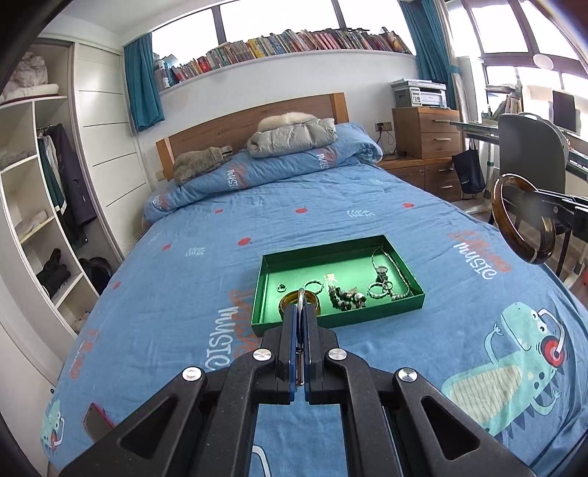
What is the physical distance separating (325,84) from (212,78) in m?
0.91

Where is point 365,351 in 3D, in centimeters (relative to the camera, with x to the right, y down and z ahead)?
(10.1, 15.4, 30.8)

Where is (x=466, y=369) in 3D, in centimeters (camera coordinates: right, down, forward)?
(24.6, 17.6, 22.9)

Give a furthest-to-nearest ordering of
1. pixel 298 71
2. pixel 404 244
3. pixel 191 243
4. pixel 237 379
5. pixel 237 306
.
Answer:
1. pixel 298 71
2. pixel 191 243
3. pixel 404 244
4. pixel 237 306
5. pixel 237 379

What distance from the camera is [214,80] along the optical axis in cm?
133.2

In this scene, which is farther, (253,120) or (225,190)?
(253,120)

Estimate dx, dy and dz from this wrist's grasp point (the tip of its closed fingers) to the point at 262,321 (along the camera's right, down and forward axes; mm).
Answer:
(-67, 97, 269)

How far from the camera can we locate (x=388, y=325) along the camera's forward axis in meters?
0.34

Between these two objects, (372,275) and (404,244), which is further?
(404,244)

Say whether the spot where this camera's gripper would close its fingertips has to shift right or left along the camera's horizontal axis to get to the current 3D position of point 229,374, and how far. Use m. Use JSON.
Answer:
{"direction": "left", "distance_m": 0.022}

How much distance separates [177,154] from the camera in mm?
1535

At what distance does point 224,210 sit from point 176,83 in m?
1.38

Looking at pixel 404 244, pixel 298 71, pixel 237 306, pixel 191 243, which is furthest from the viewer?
pixel 298 71

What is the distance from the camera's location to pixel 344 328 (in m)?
0.36

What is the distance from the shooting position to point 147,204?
1208 millimetres

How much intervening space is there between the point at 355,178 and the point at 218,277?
868mm

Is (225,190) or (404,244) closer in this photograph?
(404,244)

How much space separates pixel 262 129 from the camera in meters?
1.31

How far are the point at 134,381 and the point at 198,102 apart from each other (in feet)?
6.15

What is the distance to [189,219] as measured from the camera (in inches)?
41.46

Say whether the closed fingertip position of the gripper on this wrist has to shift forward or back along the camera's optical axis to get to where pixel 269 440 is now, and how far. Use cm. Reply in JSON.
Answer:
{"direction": "forward", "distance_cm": 8.8}

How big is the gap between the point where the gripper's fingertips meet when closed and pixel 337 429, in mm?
219

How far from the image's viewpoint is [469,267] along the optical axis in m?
0.40

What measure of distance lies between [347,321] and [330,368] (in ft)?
1.00

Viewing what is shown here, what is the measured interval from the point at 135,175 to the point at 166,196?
62.8 cm

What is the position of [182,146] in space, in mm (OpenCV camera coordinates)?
(-944, -833, 1516)

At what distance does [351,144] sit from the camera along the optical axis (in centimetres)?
127.8
